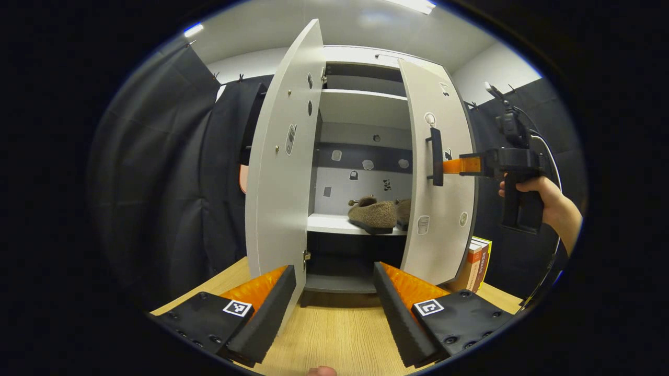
Tell me the distance between the camera and the spot at (313,203).
[1] 66.4 centimeters [2] 15.1 centimeters [3] 7.2 centimeters [4] 31.7 centimeters
[1] 66.4 centimeters
how far away is the spot at (374,210) from the spot at (292,256)
[1] 36.9 centimeters [2] 21.3 centimeters
[2] 21.3 centimeters
Depth estimate for the spot at (223,121), please.
[1] 78.9 centimeters [2] 148.5 centimeters
[1] 78.9 centimeters
Distance of the spot at (292,256) from the lens?
[1] 58.9 centimeters [2] 30.0 centimeters
[2] 30.0 centimeters
Can you tell if the spot at (379,118) is closer to the camera than the spot at (252,288)?
[1] Yes [2] No
[2] No
Find the distance between the spot at (254,288) and the camera.
[1] 9.1 centimeters [2] 18.1 centimeters [3] 35.7 centimeters
[1] 9.1 centimeters
Estimate the distance between the camera and the spot at (374,210).
[1] 75.3 centimeters [2] 37.4 centimeters
[2] 37.4 centimeters
How far is it from the spot at (223,121) over to the spot at (313,203)?
[1] 388.6 centimeters [2] 177.3 centimeters [3] 36.9 centimeters [4] 80.9 centimeters
[4] 80.9 centimeters
